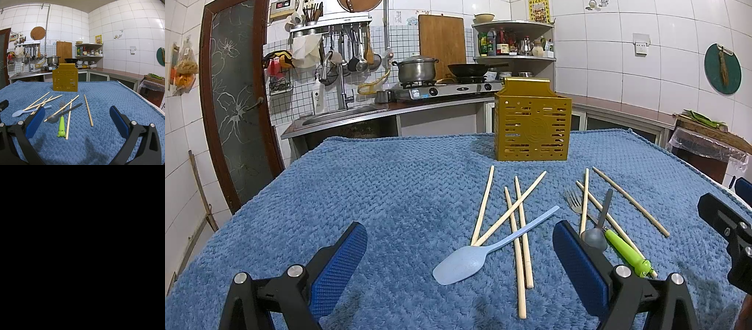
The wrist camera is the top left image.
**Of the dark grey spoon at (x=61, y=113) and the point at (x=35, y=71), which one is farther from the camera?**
the point at (x=35, y=71)

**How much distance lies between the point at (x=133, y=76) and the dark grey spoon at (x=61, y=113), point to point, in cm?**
roughly 109.1 cm

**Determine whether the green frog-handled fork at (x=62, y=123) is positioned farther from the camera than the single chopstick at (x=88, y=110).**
no

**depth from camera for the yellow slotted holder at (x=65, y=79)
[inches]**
roughly 17.6 in

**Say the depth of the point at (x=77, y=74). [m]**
roughly 0.442 m

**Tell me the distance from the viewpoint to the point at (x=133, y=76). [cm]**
roughly 95.1 cm

